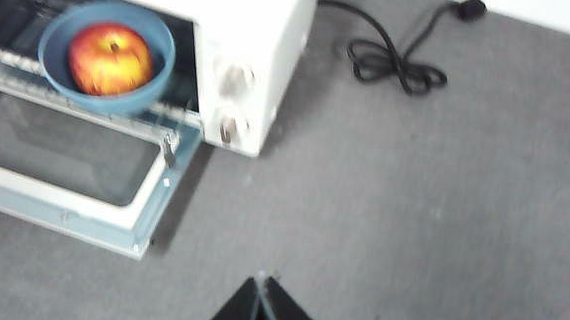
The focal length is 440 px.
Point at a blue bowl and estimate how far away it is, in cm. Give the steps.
Pixel: (58, 35)
Edges: (38, 57), (175, 57)
Size in the image = 175 − 38 = 137 px
True size ≈ 11.2 cm
Depth = focal length × true size / size in the image = 440 × 11.2 / 137 = 36.0 cm
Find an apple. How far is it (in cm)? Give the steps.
Pixel: (108, 55)
Edges: (70, 67), (148, 48)
Size in the image = √((148 − 70)² + (67 − 48)²) = 80 px
True size ≈ 7.0 cm
Depth = focal length × true size / size in the image = 440 × 7.0 / 80 = 38.5 cm
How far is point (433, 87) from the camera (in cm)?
60.6
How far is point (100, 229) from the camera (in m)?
0.426
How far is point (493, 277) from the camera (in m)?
0.491
